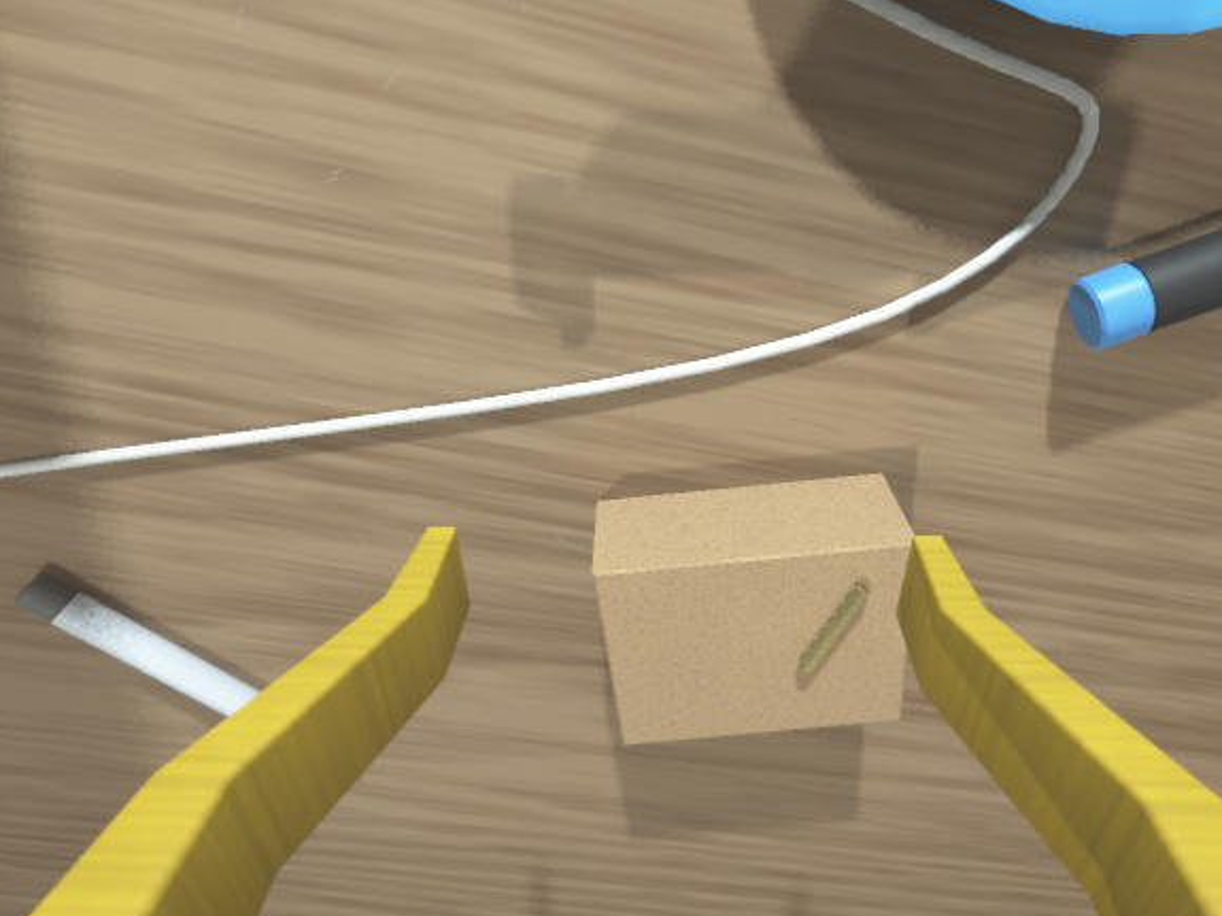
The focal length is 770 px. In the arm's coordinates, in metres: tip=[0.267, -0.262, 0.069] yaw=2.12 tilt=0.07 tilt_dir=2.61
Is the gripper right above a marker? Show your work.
Marker: at (134, 645)
Going straight down, the gripper lands at: (665, 387)
Error right in the picture ≈ -0.170 m
Error up in the picture ≈ -0.084 m
Picture right, in the arm's axes = (cos(yaw), sin(yaw)) = (cos(2.12), sin(2.12)) = (-0.522, 0.853)
Picture up, in the arm's axes = (-sin(yaw), cos(yaw)) = (-0.853, -0.522)
Move = error right × picture right + error up × picture up = -0.170 × (-0.522, 0.853) + (-0.084) × (-0.853, -0.522) = (0.160, -0.101) m
New position = tip + move = (0.267, -0.262) + (0.160, -0.101) = (0.427, -0.363) m
Length of the move = √(0.160² + (-0.101)²) = 0.189 m
Lined up (within 0.02 m)? 0.189 ≥ 0.02, so no
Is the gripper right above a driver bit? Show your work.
Driver bit: at (834, 628)
Going straight down, the gripper lands at: (665, 387)
Error right in the picture ≈ 0.044 m
Error up in the picture ≈ -0.054 m
Picture right, in the arm's axes = (cos(yaw), sin(yaw)) = (cos(2.12), sin(2.12)) = (-0.522, 0.853)
Picture up, in the arm's axes = (-sin(yaw), cos(yaw)) = (-0.853, -0.522)
Move = error right × picture right + error up × picture up = 0.044 × (-0.522, 0.853) + (-0.054) × (-0.853, -0.522) = (0.023, 0.066) m
New position = tip + move = (0.267, -0.262) + (0.023, 0.066) = (0.290, -0.196) m
Length of the move = √(0.023² + 0.066²) = 0.070 m
Lined up (within 0.02 m)? 0.070 ≥ 0.02, so no
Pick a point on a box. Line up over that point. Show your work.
Box: at (751, 606)
Going straight down, the gripper lands at: (665, 387)
Error right in the picture ≈ 0.022 m
Error up in the picture ≈ -0.050 m
Picture right, in the arm's axes = (cos(yaw), sin(yaw)) = (cos(2.12), sin(2.12)) = (-0.522, 0.853)
Picture up, in the arm's axes = (-sin(yaw), cos(yaw)) = (-0.853, -0.522)
Move = error right × picture right + error up × picture up = 0.022 × (-0.522, 0.853) + (-0.050) × (-0.853, -0.522) = (0.031, 0.045) m
New position = tip + move = (0.267, -0.262) + (0.031, 0.045) = (0.298, -0.217) m
Length of the move = √(0.031² + 0.045²) = 0.055 m
Lined up before moving (within 0.02 m)? 0.055 ≥ 0.02, so no
